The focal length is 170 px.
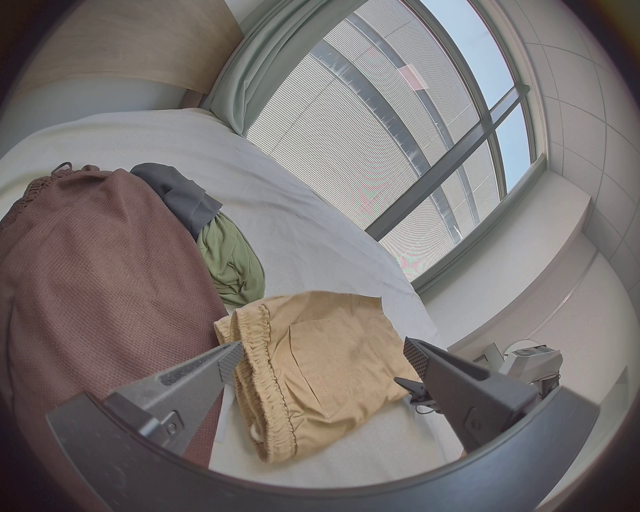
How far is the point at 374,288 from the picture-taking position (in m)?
0.635

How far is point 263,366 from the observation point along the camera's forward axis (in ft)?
0.421

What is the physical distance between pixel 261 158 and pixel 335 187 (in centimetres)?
66.4

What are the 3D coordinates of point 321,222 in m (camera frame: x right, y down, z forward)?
(0.007, -0.140, 0.705)

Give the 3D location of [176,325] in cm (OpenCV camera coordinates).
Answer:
(-12.8, 6.1, 12.0)

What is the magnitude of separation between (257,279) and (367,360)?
24.7 centimetres

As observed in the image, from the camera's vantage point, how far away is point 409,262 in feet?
5.881

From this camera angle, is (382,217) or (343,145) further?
(382,217)

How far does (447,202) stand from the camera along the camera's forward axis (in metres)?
1.385

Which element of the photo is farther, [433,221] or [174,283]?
[433,221]

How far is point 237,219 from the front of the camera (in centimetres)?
32.7

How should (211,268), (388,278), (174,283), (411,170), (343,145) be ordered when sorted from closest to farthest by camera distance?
(174,283) → (211,268) → (388,278) → (343,145) → (411,170)

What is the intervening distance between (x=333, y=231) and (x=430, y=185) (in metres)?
1.103

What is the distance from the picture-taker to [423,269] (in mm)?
1889

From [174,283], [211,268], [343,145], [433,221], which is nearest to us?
[174,283]

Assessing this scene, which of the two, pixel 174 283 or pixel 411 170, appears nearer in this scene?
pixel 174 283

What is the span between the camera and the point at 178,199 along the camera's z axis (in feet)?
0.583

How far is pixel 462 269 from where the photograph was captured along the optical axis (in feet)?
5.468

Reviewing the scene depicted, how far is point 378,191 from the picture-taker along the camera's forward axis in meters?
1.346

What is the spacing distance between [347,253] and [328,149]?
2.632 ft

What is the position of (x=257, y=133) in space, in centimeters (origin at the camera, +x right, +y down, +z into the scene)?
(-38.5, -75.8, 89.3)

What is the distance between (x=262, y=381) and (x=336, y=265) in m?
0.420

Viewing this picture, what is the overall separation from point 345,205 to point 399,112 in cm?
83.4
